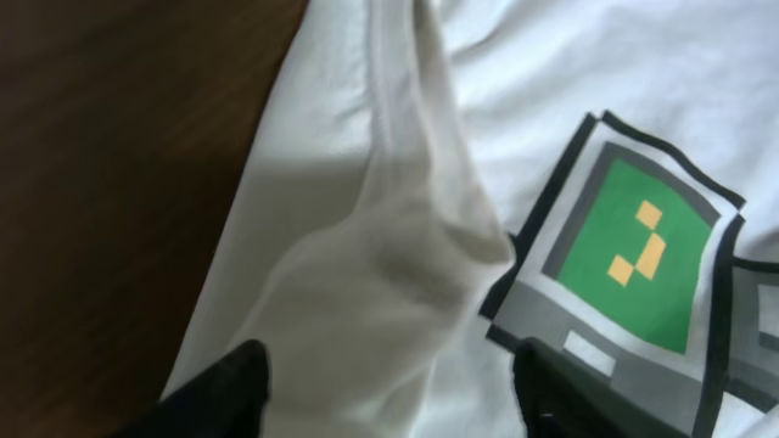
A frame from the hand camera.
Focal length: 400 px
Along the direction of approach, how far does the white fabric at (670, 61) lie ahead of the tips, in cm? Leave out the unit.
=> 12.0
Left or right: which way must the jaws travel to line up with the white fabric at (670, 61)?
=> right
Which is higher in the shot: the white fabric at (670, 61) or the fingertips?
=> the white fabric at (670, 61)
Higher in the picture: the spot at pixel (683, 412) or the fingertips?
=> the fingertips
